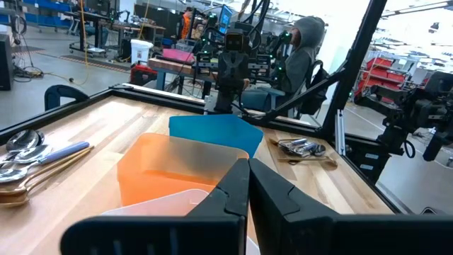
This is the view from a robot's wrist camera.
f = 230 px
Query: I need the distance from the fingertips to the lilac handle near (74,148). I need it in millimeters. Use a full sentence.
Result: Measured from the fingertips, the lilac handle near (74,148) is 408 mm away.
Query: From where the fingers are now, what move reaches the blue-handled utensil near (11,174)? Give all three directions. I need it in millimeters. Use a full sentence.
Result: In the end effector's own frame, reaching the blue-handled utensil near (11,174) takes a move of 314 mm to the left, 113 mm down and 180 mm forward.
